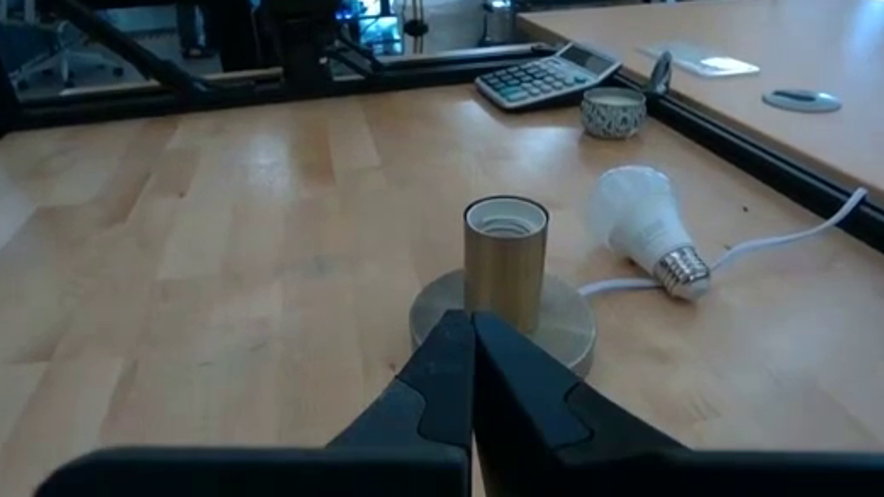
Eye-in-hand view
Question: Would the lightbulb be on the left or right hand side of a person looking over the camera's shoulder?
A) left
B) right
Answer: B)

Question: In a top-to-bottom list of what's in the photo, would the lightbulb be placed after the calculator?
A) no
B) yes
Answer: B)

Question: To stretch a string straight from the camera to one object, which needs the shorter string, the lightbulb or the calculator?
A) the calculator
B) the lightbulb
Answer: B)

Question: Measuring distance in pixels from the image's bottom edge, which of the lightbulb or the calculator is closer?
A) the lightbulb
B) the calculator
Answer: A)

